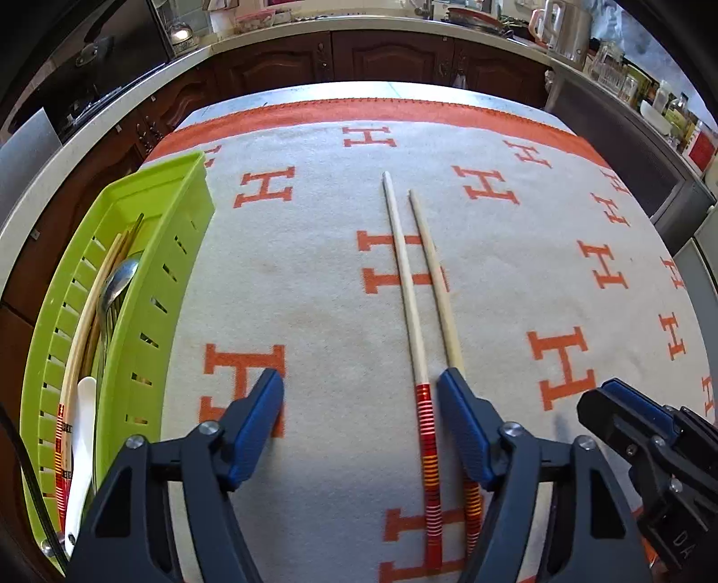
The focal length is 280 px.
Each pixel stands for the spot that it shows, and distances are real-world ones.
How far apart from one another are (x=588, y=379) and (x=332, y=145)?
264 millimetres

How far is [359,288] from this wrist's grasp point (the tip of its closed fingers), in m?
0.046

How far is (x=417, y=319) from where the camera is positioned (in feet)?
0.448

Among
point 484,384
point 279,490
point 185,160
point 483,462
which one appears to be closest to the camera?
point 483,462

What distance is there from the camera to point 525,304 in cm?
14.0

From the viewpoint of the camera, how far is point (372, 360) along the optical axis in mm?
128

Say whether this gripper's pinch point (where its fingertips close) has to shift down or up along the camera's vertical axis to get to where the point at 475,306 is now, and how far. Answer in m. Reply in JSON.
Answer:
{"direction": "up", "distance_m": 0.034}

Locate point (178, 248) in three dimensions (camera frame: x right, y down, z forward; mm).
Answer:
(-105, -33, 136)

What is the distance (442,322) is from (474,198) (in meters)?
0.109

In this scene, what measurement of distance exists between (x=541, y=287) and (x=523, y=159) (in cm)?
16.5

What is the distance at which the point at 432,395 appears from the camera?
0.119m

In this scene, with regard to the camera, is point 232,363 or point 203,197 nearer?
point 232,363

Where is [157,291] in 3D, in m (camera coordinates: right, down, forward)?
(-0.104, -0.007, 0.116)

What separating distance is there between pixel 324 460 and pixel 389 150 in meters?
0.231

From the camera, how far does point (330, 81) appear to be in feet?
2.041

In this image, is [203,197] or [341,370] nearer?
[341,370]

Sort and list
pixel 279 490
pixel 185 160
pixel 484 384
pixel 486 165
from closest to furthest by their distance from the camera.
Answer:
pixel 279 490
pixel 484 384
pixel 185 160
pixel 486 165

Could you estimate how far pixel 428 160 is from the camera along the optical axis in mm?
204

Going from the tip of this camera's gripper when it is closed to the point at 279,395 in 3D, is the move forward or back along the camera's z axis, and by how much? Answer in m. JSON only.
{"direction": "back", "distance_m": 0.019}

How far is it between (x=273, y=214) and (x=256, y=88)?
77.8 centimetres

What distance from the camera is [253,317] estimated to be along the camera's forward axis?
139 millimetres

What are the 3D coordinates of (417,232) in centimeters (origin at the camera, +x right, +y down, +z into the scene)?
(3.7, -4.4, 16.4)

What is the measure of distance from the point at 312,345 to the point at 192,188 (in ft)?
0.411

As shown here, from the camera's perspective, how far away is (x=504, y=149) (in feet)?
0.733

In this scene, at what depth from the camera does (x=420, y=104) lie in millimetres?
269

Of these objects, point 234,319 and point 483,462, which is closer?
point 483,462

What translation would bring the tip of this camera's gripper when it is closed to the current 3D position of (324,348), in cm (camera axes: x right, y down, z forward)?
(-1.5, -1.3, 0.0)
